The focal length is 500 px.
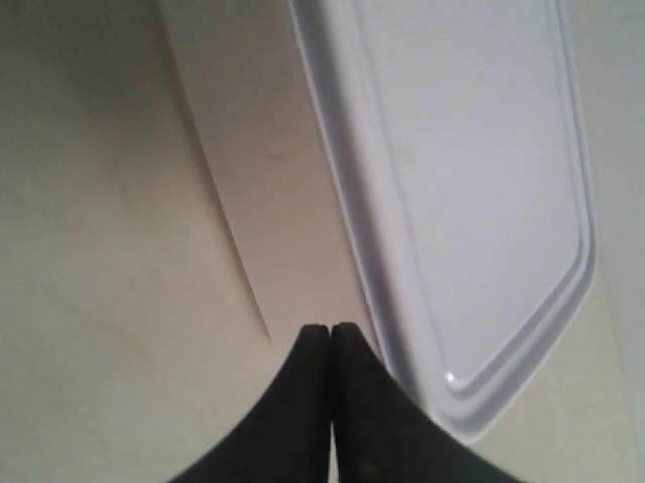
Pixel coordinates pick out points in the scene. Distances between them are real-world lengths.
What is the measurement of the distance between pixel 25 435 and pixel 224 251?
0.070 m

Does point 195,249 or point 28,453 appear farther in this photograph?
point 195,249

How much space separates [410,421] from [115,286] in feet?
0.298

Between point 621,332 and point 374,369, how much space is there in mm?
389

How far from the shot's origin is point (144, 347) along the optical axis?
0.139m

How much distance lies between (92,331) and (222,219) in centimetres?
5.0

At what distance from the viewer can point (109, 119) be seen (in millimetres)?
134

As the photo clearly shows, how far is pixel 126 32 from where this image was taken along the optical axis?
5.42 inches

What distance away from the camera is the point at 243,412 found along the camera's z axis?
0.530 feet

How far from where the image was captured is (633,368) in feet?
1.344

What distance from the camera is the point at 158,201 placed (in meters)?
0.143

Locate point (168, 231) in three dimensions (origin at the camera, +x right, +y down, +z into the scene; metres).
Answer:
(-0.044, 0.003, 0.145)

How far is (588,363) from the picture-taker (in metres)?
0.374

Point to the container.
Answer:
(475, 191)

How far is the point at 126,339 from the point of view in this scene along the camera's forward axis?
5.34 inches

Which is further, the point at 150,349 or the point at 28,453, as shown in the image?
the point at 150,349

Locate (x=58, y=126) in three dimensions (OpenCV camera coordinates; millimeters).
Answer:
(-65, -24, 125)

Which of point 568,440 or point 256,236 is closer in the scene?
point 256,236
